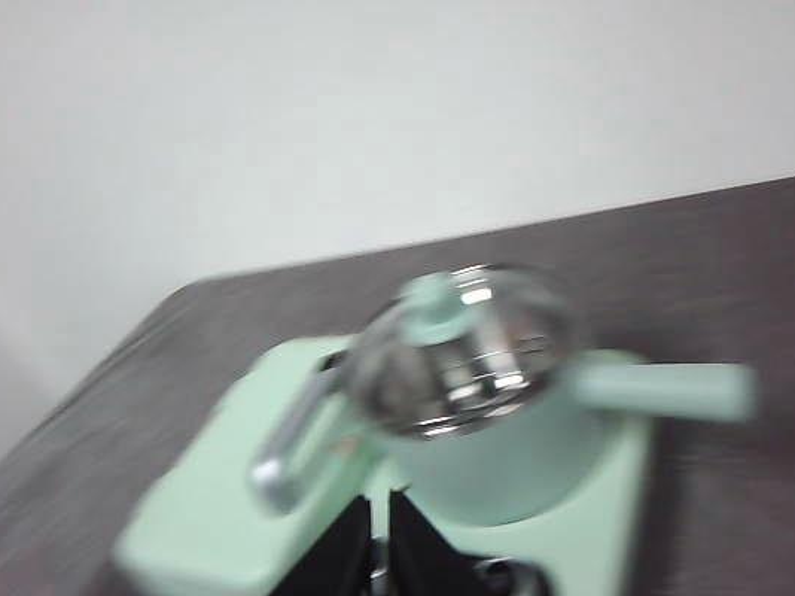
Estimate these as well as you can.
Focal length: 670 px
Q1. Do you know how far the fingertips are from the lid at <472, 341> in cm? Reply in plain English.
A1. My estimate: 29.2 centimeters.

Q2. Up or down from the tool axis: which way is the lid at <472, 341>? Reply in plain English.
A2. Go down.

